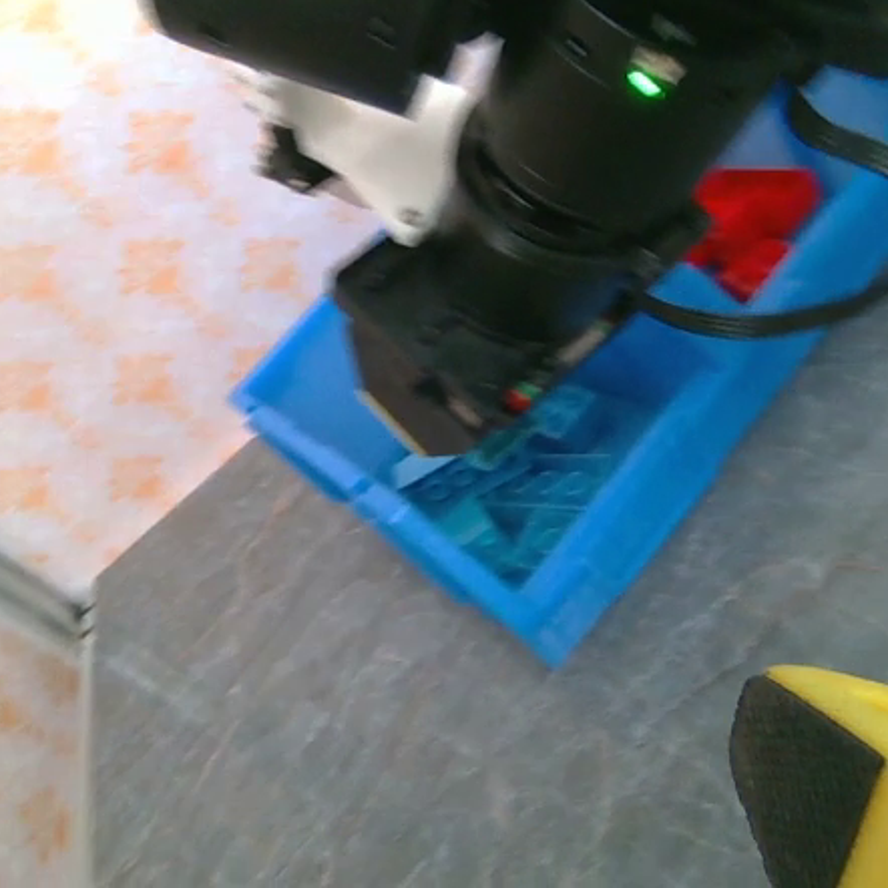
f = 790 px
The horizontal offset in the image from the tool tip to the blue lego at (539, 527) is 89 mm to the right.
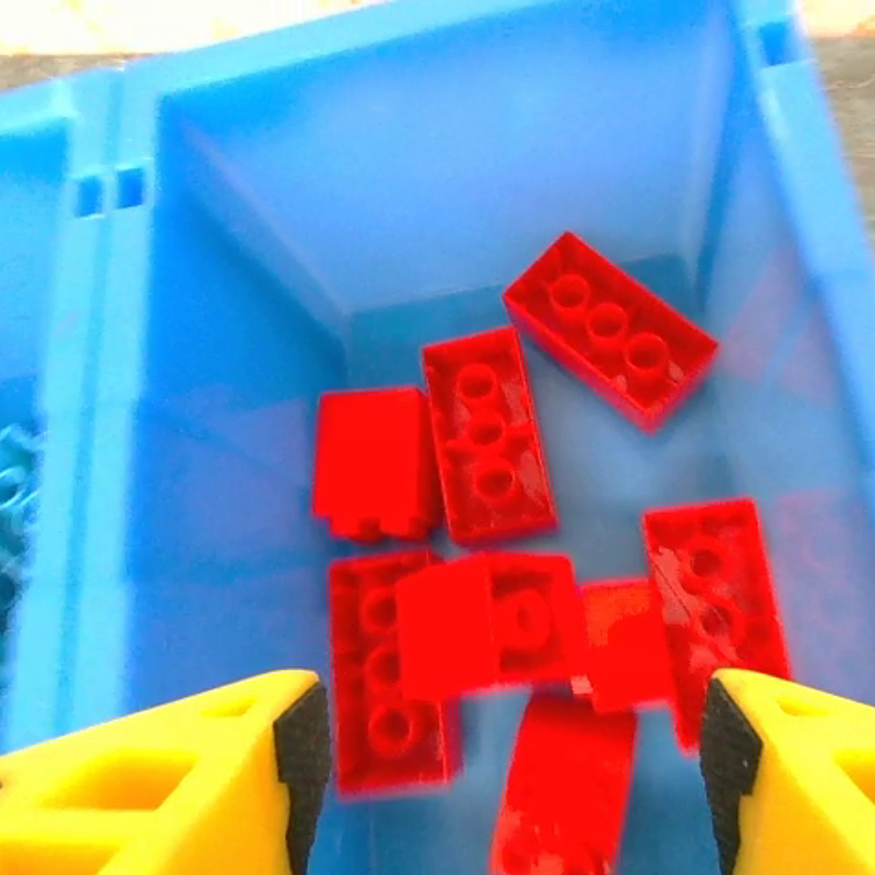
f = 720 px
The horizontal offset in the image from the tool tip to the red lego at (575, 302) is 20 mm to the right.
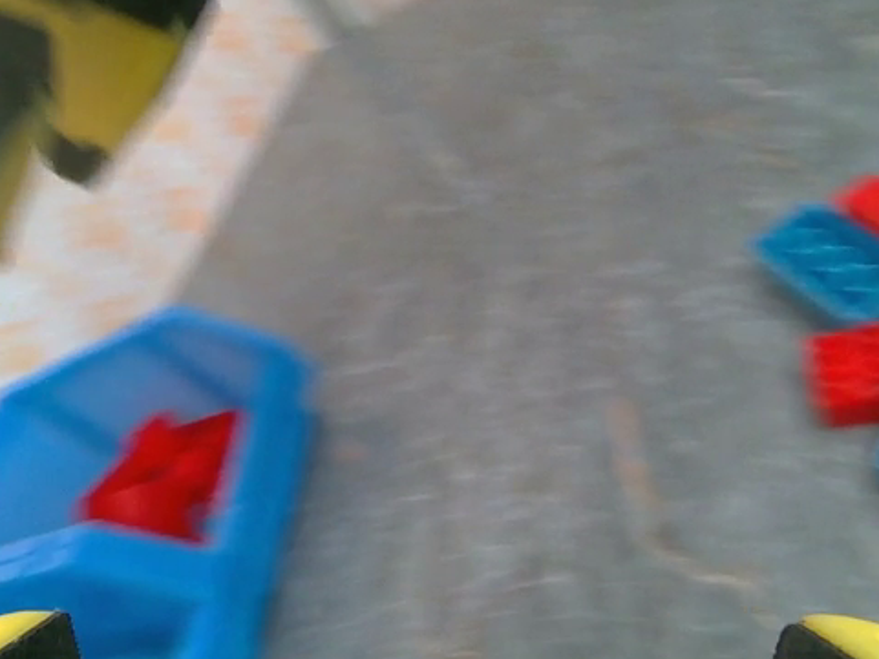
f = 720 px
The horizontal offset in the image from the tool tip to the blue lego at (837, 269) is 163 mm to the right.
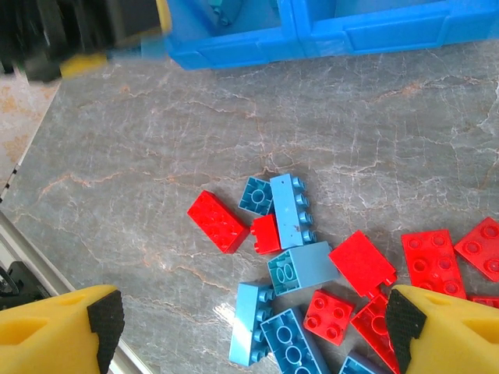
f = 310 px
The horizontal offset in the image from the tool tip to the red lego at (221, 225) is 32 mm to the left.
